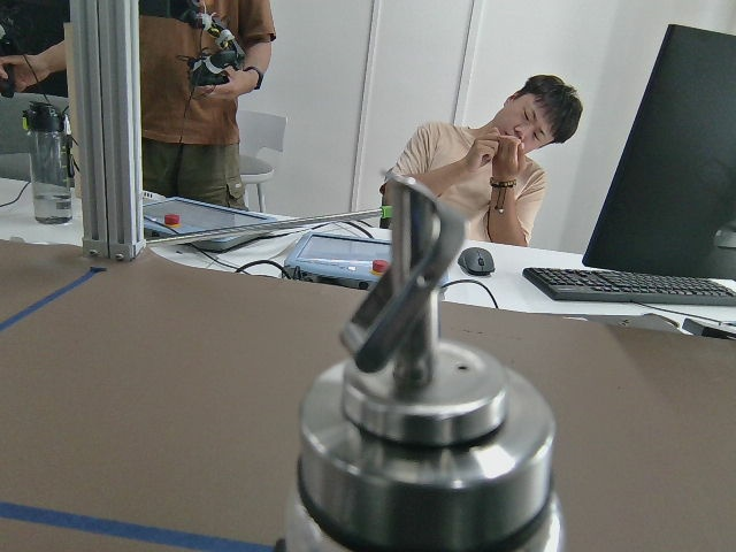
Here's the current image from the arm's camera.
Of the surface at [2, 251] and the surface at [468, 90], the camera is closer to the surface at [2, 251].
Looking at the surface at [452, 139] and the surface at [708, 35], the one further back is the surface at [452, 139].
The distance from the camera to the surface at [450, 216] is one hundred fifty millimetres.
